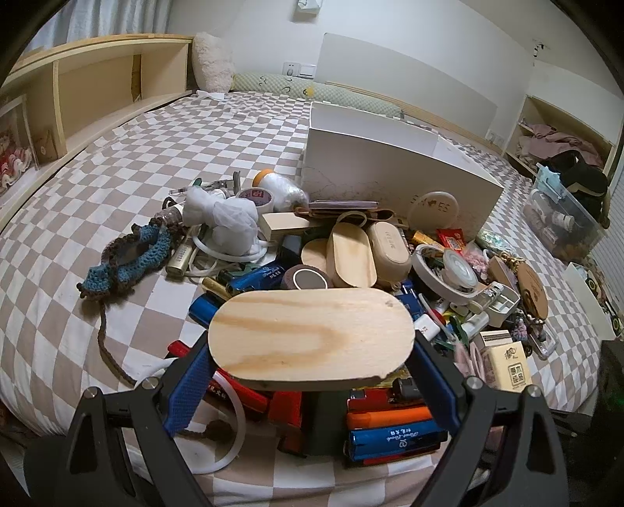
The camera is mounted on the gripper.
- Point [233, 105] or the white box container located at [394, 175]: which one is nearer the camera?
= white box container located at [394, 175]
